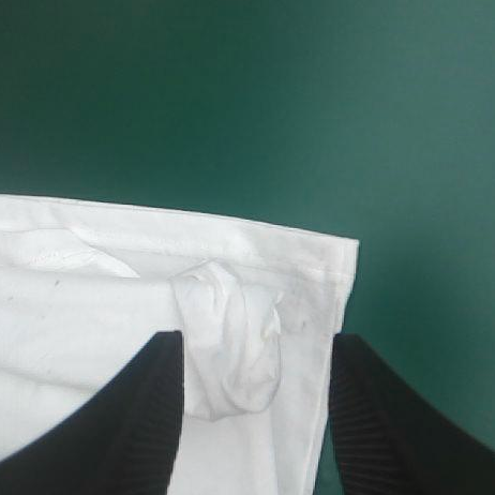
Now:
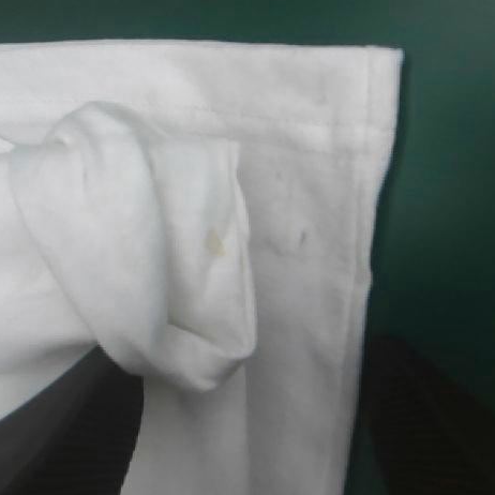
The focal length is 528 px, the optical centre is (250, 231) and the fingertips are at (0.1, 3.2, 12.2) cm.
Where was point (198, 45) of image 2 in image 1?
[257, 224]
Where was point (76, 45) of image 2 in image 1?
[182, 214]
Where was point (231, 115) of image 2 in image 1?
[271, 259]
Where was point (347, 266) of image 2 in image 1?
[328, 339]
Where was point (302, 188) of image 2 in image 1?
[306, 299]
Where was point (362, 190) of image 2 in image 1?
[338, 301]
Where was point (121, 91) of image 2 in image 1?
[207, 240]
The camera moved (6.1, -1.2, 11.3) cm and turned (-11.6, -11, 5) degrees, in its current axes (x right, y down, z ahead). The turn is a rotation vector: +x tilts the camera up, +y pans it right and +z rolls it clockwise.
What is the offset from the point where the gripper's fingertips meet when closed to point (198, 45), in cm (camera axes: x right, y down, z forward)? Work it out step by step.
Match in image 1: (257, 224)
Lens distortion: small
With the camera's turn undone = (257, 224) rotated by (11.6, 11, -5) degrees = (356, 109)
Disparity in x = 356 - 198 = 158 px
Pixels from centre = 356 - 250 = 106 px
Depth = (focal length * move right - pixels from centre * move ahead) / disparity = (528 * 6.1 - 106 * 11.3) / 158 = (3220.8 - 1197.8) / 158 = 2023 / 158 = 12.8 cm
Right of the camera = (x - centre x) * depth / focal length = (198 - 250) * 12.8 / 528 = -1.3 cm
Down from the camera = (y - centre y) * depth / focal length = (45 - 231) * 12.8 / 528 = -4.5 cm
Offset = (right, down, depth) - fingertips = (-1.3, -4.5, 12.8) - (0.1, 3.2, 12.2) = (-1.4, -7.7, 0.6) cm
Would the fingertips close on that exact spot? no
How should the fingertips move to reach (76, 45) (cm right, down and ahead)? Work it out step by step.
Match in image 1: (182, 214)
Lens distortion: small
With the camera's turn undone = (182, 214) rotated by (11.6, 11, -5) degrees = (278, 107)
Disparity in x = 278 - 76 = 202 px
Pixels from centre = 278 - 250 = 28 px
Depth = (focal length * move right - pixels from centre * move ahead) / disparity = (528 * 6.1 - 28 * 11.3) / 202 = (3220.8 - 316.4) / 202 = 2904.4 / 202 = 14.4 cm
Right of the camera = (x - centre x) * depth / focal length = (76 - 250) * 14.4 / 528 = -4.7 cm
Down from the camera = (y - centre y) * depth / focal length = (45 - 231) * 14.4 / 528 = -5.1 cm
Offset = (right, down, depth) - fingertips = (-4.7, -5.1, 14.4) - (0.1, 3.2, 12.2) = (-4.8, -8.3, 2.2) cm
Would the fingertips close on that exact spot? no
